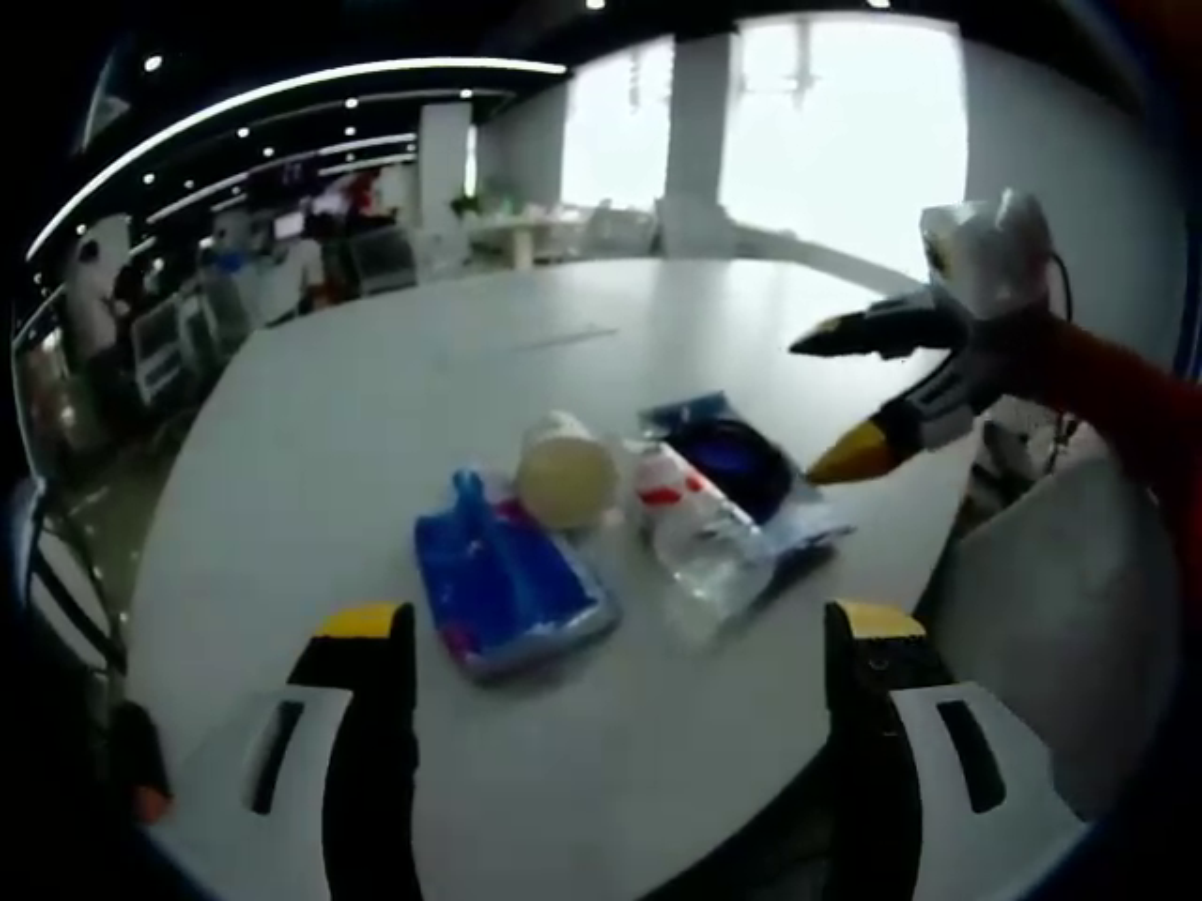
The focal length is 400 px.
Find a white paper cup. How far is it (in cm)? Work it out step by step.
Pixel: (566, 483)
Edges: (527, 510), (598, 440)
Size in pixels = √((598 − 527)² + (510 − 440)²) = 100 px
Actual size ≈ 7.0 cm
Distance = focal length × actual size / size in pixels = 400 × 7.0 / 100 = 28.0 cm
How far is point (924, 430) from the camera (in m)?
0.151
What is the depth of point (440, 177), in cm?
422.8
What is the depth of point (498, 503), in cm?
27.0
